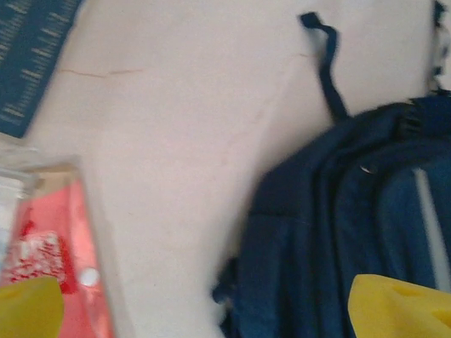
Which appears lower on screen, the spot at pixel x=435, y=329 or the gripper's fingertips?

The spot at pixel x=435, y=329

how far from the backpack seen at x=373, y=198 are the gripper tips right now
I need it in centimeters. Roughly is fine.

23

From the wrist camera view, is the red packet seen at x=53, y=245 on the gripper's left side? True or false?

True

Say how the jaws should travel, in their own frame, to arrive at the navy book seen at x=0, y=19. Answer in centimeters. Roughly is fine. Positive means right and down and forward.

-14, -6, 18

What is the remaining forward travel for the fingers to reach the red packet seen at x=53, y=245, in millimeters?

112

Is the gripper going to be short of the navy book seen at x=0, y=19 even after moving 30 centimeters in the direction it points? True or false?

False

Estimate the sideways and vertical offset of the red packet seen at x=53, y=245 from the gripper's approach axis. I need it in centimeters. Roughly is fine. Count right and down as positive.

-10, 8

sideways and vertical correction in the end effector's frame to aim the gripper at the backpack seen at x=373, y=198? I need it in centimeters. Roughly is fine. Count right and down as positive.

14, 7

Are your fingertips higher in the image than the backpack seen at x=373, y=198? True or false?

False

